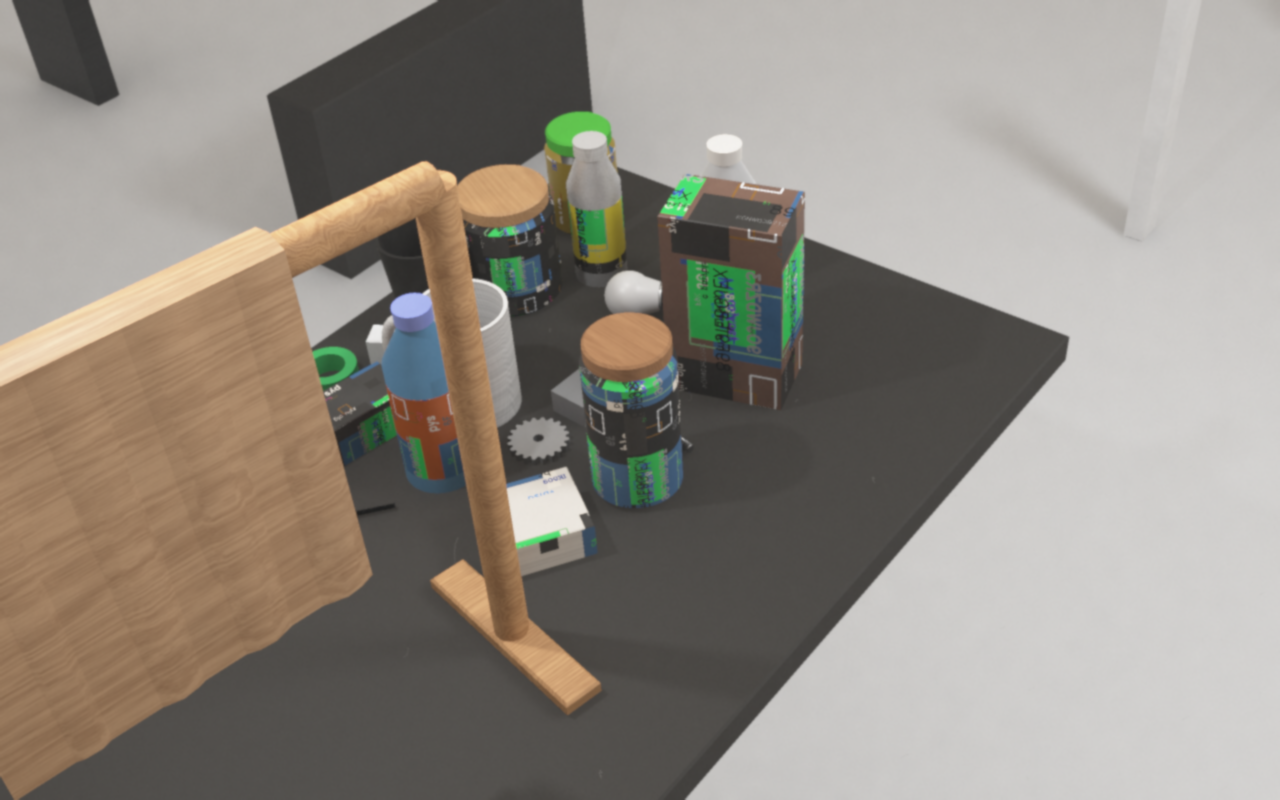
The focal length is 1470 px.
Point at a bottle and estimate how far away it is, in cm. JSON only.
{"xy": [595, 212], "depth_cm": 130.4}
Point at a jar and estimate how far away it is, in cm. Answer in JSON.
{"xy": [632, 409], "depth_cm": 106.2}
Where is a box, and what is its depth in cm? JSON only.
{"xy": [549, 521], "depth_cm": 108.8}
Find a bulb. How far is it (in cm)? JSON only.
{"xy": [633, 294], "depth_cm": 128.7}
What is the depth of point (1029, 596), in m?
1.980
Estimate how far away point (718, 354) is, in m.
1.197
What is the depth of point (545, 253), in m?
1.301
